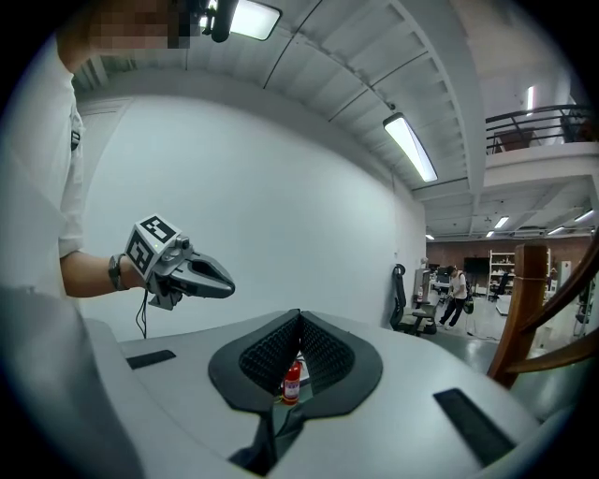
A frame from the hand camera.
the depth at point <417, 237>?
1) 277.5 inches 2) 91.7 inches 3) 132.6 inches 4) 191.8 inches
2
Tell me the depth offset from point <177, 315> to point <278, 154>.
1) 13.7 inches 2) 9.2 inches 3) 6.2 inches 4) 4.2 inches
1
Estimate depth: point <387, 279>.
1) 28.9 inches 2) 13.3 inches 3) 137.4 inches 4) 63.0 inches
4
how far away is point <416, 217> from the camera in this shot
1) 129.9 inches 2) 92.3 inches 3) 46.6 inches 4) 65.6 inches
2
